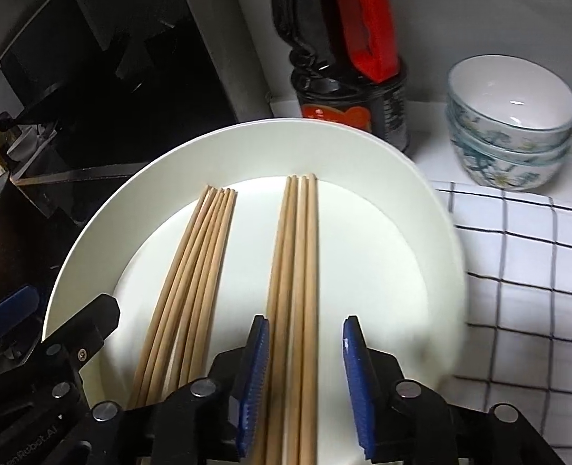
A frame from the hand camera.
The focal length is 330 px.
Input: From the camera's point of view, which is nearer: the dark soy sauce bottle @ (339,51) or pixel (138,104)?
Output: dark soy sauce bottle @ (339,51)
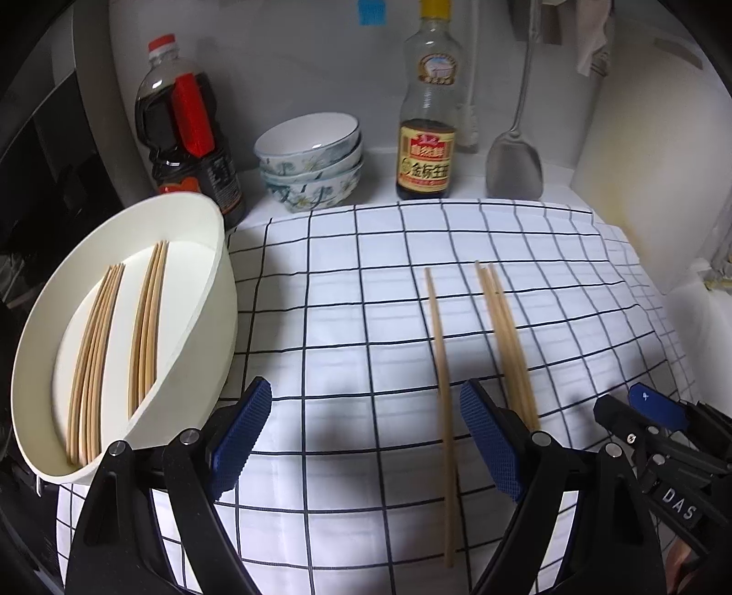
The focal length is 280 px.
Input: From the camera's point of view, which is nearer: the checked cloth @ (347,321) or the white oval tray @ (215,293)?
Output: white oval tray
